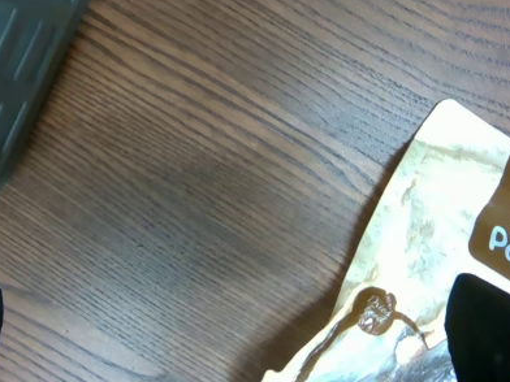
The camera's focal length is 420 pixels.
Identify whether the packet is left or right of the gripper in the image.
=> right
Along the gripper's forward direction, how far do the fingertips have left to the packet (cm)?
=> 9.6 centimeters
